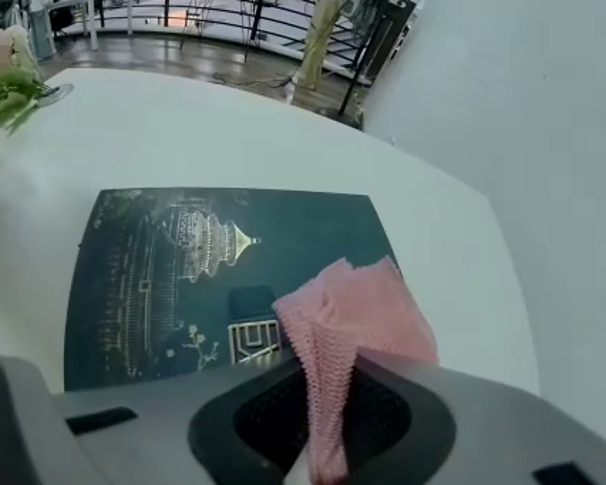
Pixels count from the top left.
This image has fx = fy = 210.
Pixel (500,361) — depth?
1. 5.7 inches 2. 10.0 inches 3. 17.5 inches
1. 5.7 inches
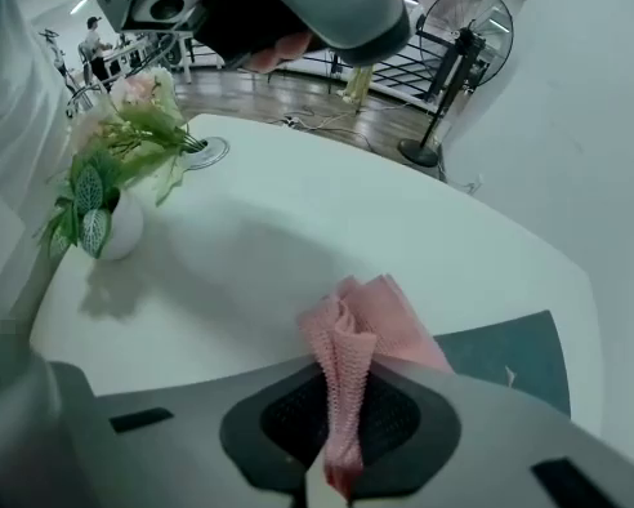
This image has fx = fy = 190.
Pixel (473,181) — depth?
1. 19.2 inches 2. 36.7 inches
2. 36.7 inches
